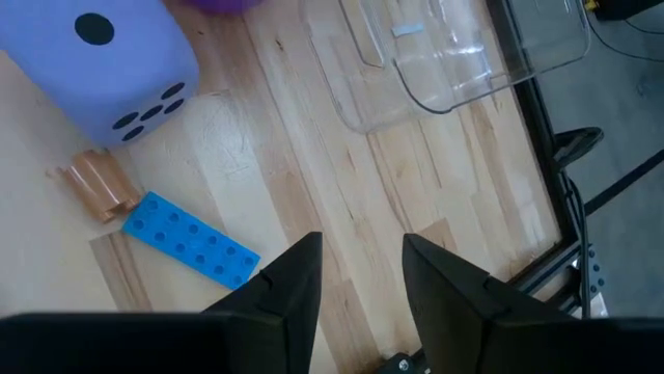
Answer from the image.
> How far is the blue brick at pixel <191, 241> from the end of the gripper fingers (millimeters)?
approx 182 mm
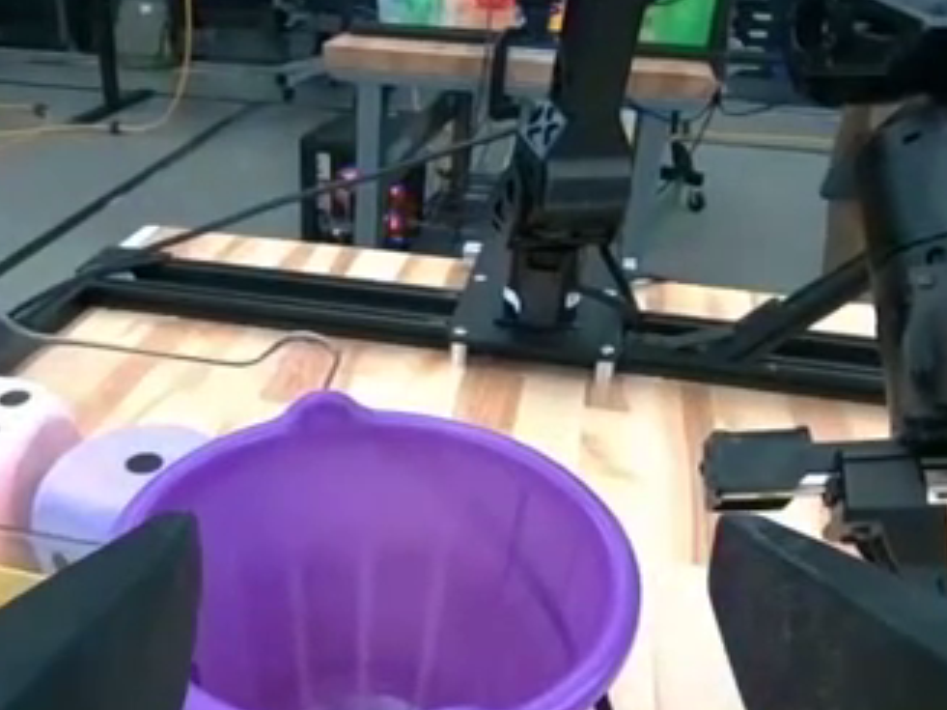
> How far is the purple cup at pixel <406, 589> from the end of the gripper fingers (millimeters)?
approx 285 mm
